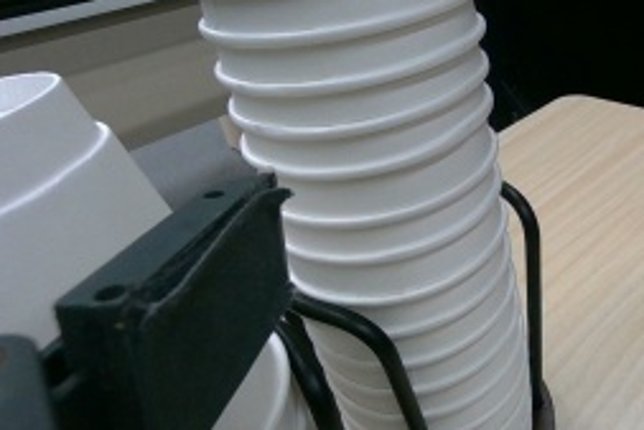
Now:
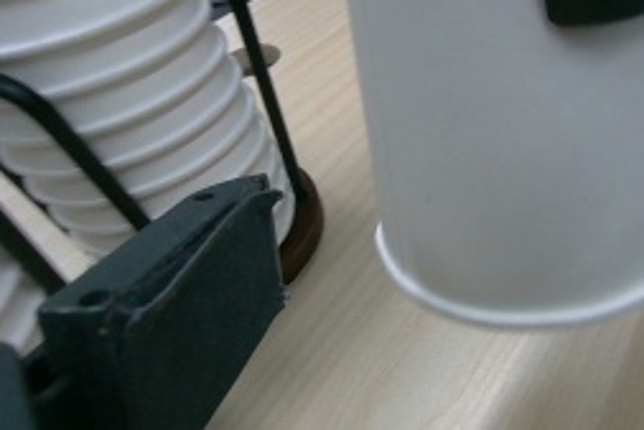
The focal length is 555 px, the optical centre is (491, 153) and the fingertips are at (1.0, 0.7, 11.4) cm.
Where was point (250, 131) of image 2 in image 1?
[516, 361]
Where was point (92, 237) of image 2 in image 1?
out of view
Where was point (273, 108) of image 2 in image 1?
[535, 315]
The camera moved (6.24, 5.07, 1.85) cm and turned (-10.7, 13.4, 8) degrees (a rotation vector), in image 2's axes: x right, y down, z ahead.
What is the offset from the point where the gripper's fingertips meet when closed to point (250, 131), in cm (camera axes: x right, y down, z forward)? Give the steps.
Match in image 1: (516, 361)
Lens distortion: small
Corrected for the turn = (516, 361) rotated by (10.7, -13.4, -8) degrees = (408, 255)
Parallax in x = 408 - 250 = 158 px
Pixels from centre = 408 - 491 = -83 px
Depth = (focal length * move right - pixels from centre * move ahead) / parallax = (555 * 6.24 - (-83) * 1.85) / 158 = (3463.2 - (-153.55)) / 158 = 3616.75 / 158 = 22.9 cm
Right of the camera = (x - centre x) * depth / focal length = (250 - 491) * 22.9 / 555 = -9.9 cm
Down from the camera = (y - centre y) * depth / focal length = (131 - 153) * 22.9 / 555 = -0.9 cm
From the fingertips = (right, down, depth) - fingertips = (-9.9, -0.9, 22.9) - (1.0, 0.7, 11.4) = (-10.9, -1.6, 11.5) cm
Between the fingers? no
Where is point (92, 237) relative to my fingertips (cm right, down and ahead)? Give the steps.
Match in image 1: out of view, so can't triangulate
Estimated depth ≈ 20.2 cm
Right of the camera ≈ -14.7 cm
Down from the camera ≈ 3.1 cm
From the fingertips = (right, down, depth) - fingertips = (-14.7, 3.1, 20.2) - (1.0, 0.7, 11.4) = (-15.7, 2.4, 8.8) cm
Between the fingers? no
